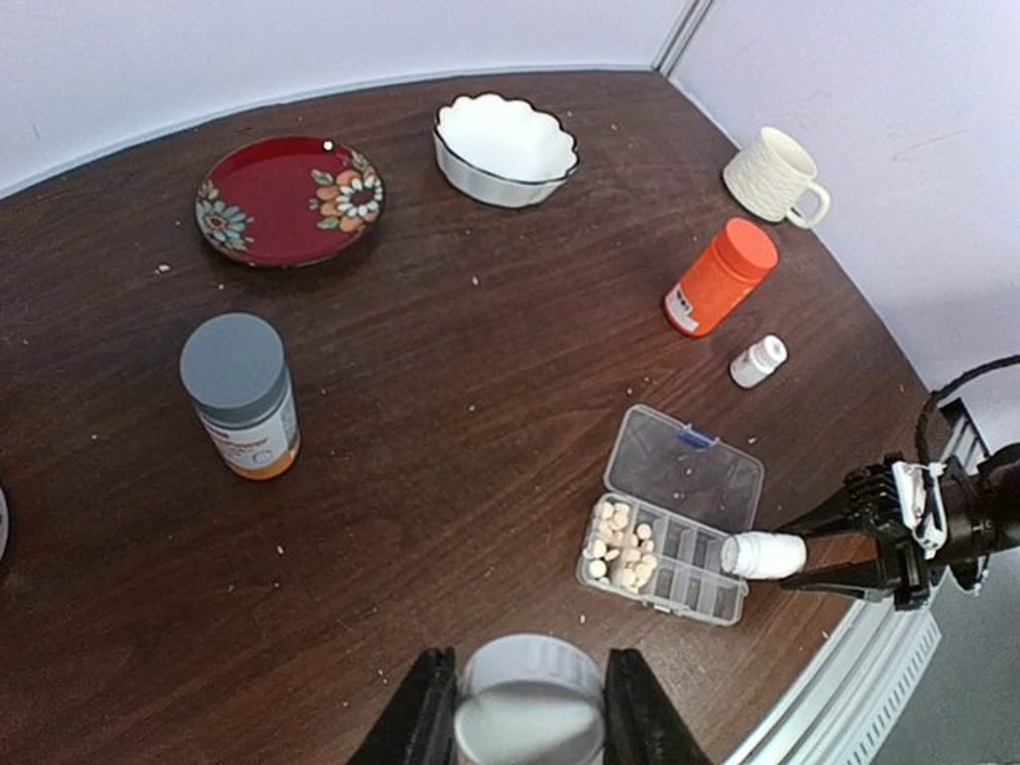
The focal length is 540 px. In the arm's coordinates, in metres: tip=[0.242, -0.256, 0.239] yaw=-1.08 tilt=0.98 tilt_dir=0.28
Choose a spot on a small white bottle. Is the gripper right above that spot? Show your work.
Small white bottle: at (767, 354)
Spot straight below the gripper: (530, 676)
Gap right in the image ≈ 0.268 m
Gap up in the image ≈ 0.248 m
Image right, in the arm's axes = (cos(yaw), sin(yaw)) = (cos(-1.08), sin(-1.08)) = (0.471, -0.882)
Image up, in the arm's axes = (-sin(yaw), cos(yaw)) = (0.882, 0.471)
Move = gap right × image right + gap up × image up = 0.268 × (0.471, -0.882) + 0.248 × (0.882, 0.471) = (0.345, -0.120) m
Target = tip + move = (0.242, -0.256) + (0.345, -0.120) = (0.587, -0.376) m
Distance to move = √(0.345² + (-0.120)²) = 0.365 m
Lined up (within 0.02 m)? 0.365 ≥ 0.02, so no
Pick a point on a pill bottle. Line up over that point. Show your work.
Pill bottle: at (235, 375)
Spot straight below the gripper: (530, 676)
Gap right in the image ≈ -0.106 m
Gap up in the image ≈ 0.118 m
Image right, in the arm's axes = (cos(yaw), sin(yaw)) = (cos(-1.08), sin(-1.08)) = (0.471, -0.882)
Image up, in the arm's axes = (-sin(yaw), cos(yaw)) = (0.882, 0.471)
Move = gap right × image right + gap up × image up = -0.106 × (0.471, -0.882) + 0.118 × (0.882, 0.471) = (0.054, 0.149) m
Target = tip + move = (0.242, -0.256) + (0.054, 0.149) = (0.296, -0.107) m
Distance to move = √(0.054² + 0.149²) = 0.158 m
Lined up already (within 0.02 m)? 0.158 ≥ 0.02, so no
